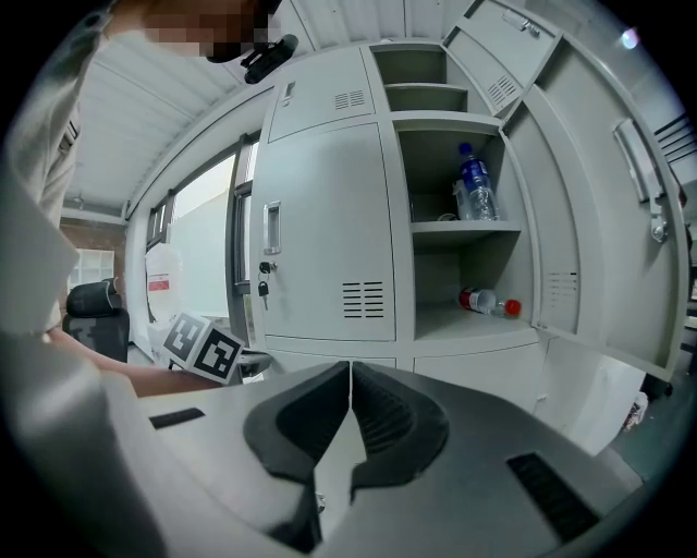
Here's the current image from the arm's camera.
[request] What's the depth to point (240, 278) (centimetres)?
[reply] Roughly 121.6 cm.
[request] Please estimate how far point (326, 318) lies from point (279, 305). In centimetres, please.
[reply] roughly 10.0 cm
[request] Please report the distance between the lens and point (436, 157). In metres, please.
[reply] About 0.364 m from the camera.
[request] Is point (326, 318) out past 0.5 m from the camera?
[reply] No
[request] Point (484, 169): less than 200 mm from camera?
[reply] No
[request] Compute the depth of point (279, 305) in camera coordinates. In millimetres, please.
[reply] It's about 307 mm away.
